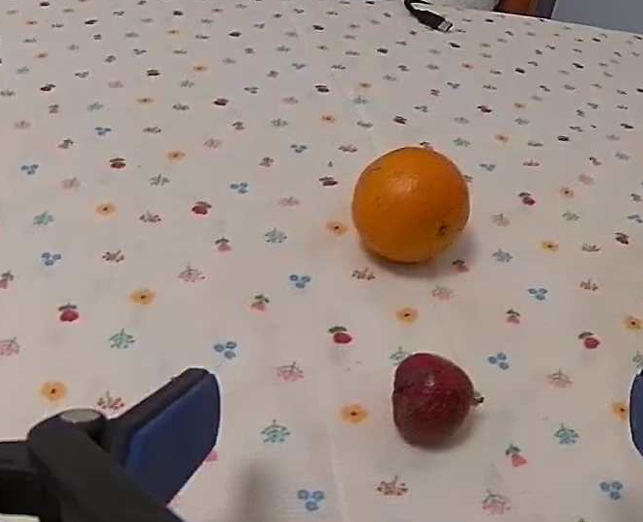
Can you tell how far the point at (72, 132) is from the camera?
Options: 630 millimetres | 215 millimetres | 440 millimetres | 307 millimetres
307 millimetres
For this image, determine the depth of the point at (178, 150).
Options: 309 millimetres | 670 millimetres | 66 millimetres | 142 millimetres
309 millimetres
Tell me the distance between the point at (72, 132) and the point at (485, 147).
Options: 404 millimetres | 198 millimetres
198 millimetres
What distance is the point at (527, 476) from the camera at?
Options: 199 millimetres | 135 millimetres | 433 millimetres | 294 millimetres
199 millimetres
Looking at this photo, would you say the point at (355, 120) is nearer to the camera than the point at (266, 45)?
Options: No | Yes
Yes
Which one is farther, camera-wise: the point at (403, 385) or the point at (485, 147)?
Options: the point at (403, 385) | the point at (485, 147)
the point at (485, 147)
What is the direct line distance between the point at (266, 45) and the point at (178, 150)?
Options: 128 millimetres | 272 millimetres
128 millimetres
